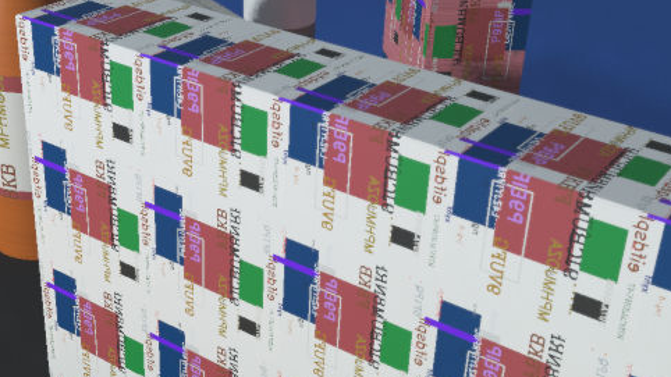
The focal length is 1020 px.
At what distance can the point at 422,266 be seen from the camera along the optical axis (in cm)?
31.7

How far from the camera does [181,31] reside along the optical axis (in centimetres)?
37.6

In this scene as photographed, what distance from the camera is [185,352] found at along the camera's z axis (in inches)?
15.76

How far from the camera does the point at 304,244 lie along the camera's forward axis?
343mm

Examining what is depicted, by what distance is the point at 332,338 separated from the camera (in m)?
0.351

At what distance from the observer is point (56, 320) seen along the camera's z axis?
0.444 metres

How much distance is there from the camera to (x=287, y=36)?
0.377 meters

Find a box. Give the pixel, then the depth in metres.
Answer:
[391, 285], 0.327 metres

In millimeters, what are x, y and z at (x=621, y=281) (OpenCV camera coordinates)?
(78, 25, 280)

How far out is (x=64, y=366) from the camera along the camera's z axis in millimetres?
453

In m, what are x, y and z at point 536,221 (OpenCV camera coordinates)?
(0.056, 0.009, 0.288)
